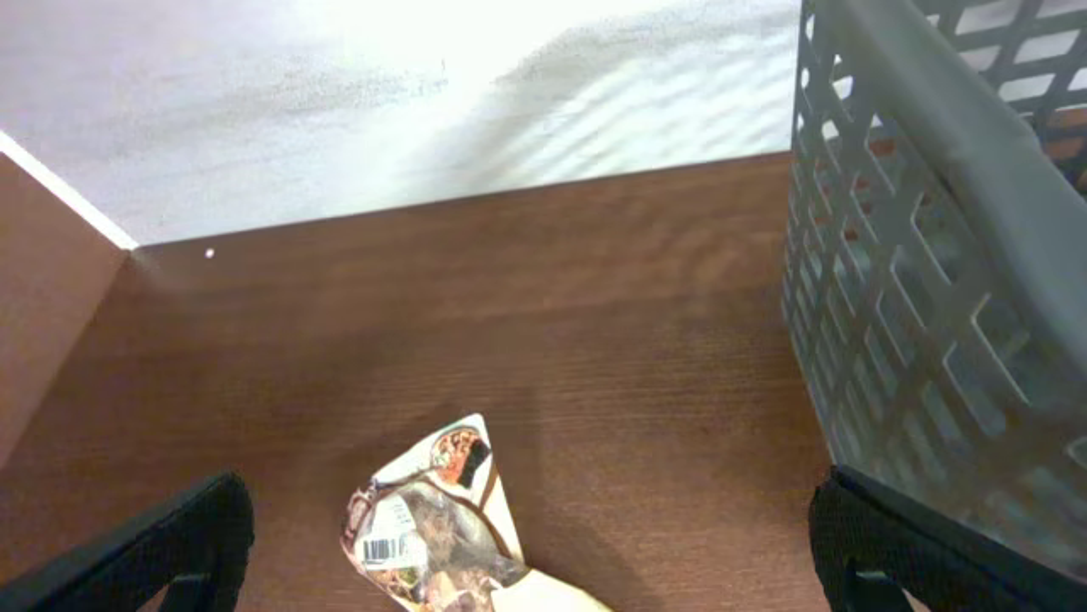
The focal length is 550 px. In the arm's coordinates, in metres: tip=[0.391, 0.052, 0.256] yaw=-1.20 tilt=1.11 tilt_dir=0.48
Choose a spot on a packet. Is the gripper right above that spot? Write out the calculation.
Packet: at (432, 536)
Spot straight below the gripper: below the picture
Gap right in the picture: about -0.111 m
Gap up in the picture: about 0.055 m
Picture right, in the arm's axes = (cos(yaw), sin(yaw)) = (cos(-1.20), sin(-1.20)) = (0.362, -0.932)
Picture up, in the arm's axes = (-sin(yaw), cos(yaw)) = (0.932, 0.362)
Move = gap right * picture right + gap up * picture up = -0.111 * (0.362, -0.932) + 0.055 * (0.932, 0.362) = (0.011, 0.123) m
Goal = tip + move = (0.391, 0.052) + (0.011, 0.123) = (0.402, 0.175) m
Distance to move = sqrt(0.011^2 + 0.123^2) = 0.123 m
Lined up (within 0.02 m)? 0.123 >= 0.02, so no
